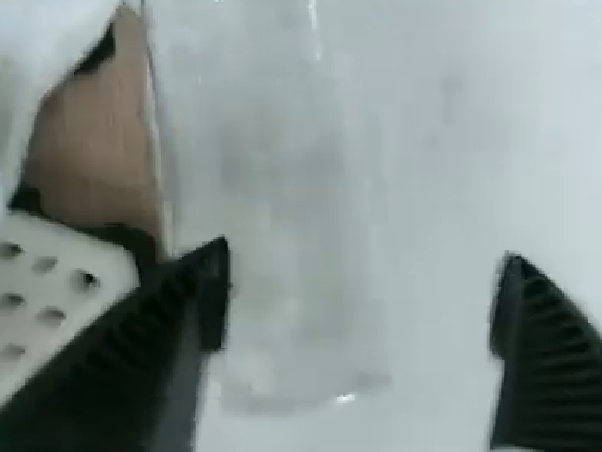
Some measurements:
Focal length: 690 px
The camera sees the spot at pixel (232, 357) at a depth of 17.3 cm.
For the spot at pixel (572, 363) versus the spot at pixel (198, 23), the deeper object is the spot at pixel (198, 23).
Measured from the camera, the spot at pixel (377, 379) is 17.1 cm away.
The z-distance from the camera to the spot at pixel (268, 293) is 17.2 cm.
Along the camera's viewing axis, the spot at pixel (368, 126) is 16.9 cm out.
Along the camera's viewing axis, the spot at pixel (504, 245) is 16.8 cm out.
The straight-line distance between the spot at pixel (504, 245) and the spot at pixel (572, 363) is 6.9 cm.
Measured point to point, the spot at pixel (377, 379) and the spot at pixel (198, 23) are 9.8 cm apart.
